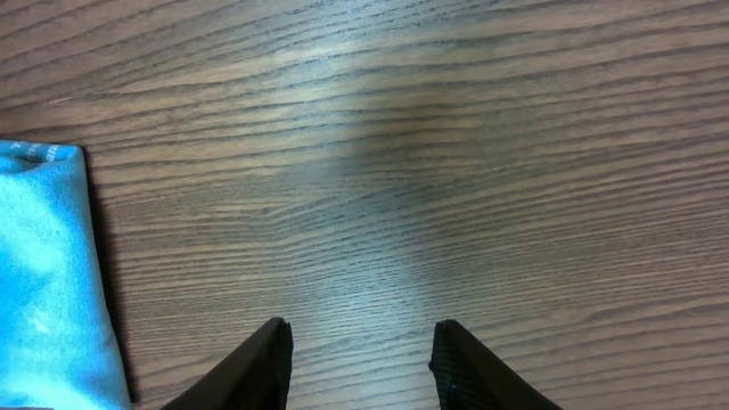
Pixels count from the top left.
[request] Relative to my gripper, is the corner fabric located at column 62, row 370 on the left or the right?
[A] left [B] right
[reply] [A]
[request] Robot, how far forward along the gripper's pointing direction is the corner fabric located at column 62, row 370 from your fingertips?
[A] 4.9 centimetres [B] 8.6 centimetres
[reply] [B]
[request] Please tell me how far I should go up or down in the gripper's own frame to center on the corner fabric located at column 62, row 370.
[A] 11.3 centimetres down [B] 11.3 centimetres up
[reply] [A]
